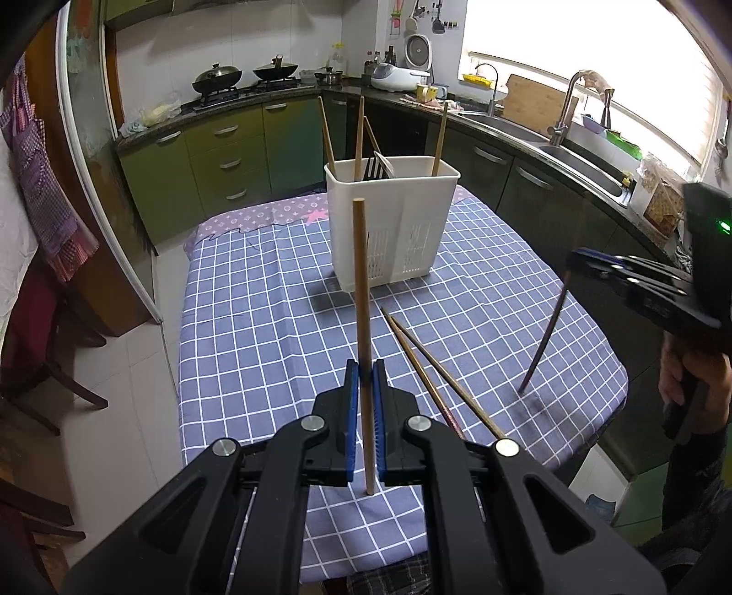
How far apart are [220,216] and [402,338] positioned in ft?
1.402

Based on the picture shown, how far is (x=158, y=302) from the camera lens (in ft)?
4.063

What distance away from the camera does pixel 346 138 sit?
1465 millimetres

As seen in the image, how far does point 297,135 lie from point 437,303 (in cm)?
166.0

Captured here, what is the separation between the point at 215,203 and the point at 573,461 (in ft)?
6.336

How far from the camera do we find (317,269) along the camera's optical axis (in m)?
0.398

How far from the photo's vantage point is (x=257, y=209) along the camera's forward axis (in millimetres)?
505

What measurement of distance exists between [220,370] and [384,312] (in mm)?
210

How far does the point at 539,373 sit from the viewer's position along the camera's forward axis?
296mm

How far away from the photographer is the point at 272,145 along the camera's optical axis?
1496 mm

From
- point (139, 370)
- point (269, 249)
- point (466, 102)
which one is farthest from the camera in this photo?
point (466, 102)

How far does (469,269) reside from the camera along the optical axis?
41.4 cm

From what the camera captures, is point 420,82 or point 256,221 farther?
point 420,82

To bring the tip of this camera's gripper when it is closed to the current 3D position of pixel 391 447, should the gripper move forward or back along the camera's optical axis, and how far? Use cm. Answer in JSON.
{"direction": "back", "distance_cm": 5.8}

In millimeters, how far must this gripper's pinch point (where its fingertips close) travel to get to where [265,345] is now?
214

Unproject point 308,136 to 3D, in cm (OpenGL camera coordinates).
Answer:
(-35.6, 106.1, -158.7)

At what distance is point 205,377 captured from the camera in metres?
0.277

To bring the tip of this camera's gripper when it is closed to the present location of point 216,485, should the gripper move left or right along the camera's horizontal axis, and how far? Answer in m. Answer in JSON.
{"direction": "left", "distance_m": 0.035}

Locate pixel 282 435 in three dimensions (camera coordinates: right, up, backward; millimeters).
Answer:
(-23, -39, -72)

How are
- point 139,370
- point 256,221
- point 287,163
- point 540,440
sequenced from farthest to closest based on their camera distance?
1. point 287,163
2. point 139,370
3. point 256,221
4. point 540,440

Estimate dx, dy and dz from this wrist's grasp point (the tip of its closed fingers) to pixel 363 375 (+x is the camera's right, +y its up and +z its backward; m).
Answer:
(0.001, 0.002, 0.011)

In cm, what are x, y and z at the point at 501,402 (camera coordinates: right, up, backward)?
(15.5, -11.4, -27.3)

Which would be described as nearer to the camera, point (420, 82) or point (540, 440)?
point (540, 440)

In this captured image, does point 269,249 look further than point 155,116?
No

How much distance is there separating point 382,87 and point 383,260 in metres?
1.487

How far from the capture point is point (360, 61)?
154.0 cm

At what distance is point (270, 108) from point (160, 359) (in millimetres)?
1469
